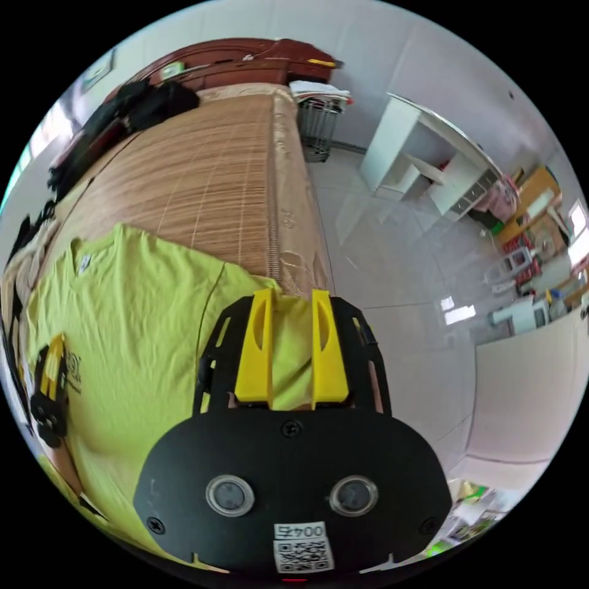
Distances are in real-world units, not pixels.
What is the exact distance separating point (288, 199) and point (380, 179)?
1258 millimetres

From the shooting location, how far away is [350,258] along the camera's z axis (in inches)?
35.84

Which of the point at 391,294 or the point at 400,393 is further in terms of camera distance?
the point at 391,294

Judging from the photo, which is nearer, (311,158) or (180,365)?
(180,365)

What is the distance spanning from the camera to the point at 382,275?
0.905 metres

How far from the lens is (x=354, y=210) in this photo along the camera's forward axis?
1048mm

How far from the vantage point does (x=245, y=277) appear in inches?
6.92

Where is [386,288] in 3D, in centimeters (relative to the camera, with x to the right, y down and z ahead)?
(50.2, -6.6, 88.1)

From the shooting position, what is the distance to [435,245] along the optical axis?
1.083m

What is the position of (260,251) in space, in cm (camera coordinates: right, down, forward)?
(-4.3, -5.9, 20.1)

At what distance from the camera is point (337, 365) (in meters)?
0.071

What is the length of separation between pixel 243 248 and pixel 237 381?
17.1cm

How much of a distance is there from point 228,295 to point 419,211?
1.749 meters

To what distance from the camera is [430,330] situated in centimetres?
84.4

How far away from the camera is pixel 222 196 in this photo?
227mm

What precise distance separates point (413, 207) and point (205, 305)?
1747mm

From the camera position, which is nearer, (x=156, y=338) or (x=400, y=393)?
(x=156, y=338)

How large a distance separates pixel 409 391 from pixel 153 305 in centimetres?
105.9

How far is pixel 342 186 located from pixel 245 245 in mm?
1277

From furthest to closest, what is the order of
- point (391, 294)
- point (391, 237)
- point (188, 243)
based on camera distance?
point (391, 237)
point (391, 294)
point (188, 243)

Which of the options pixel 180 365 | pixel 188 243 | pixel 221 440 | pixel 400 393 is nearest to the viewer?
pixel 221 440

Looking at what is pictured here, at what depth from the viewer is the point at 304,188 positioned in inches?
12.35

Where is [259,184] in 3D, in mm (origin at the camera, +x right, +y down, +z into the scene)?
(-59, -187, 242)
